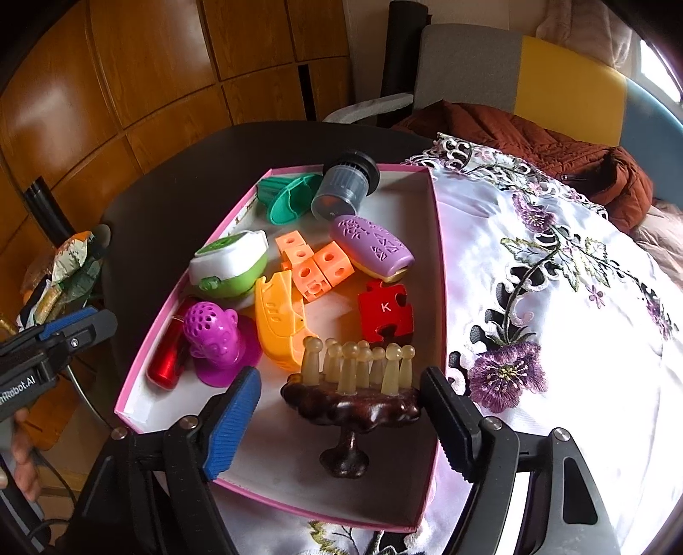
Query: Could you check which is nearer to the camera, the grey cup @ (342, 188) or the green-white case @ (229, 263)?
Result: The green-white case, I think.
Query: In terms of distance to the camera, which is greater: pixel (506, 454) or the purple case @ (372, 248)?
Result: Probably the purple case @ (372, 248).
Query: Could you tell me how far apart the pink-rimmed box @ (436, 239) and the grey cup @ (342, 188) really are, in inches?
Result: ~3.5 inches
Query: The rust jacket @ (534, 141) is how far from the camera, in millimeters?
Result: That's 444 millimeters.
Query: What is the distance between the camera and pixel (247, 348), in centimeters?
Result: Pixel (247, 348) sits about 16.8 centimeters away.
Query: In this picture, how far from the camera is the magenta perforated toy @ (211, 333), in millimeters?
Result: Looks like 138 millimeters.
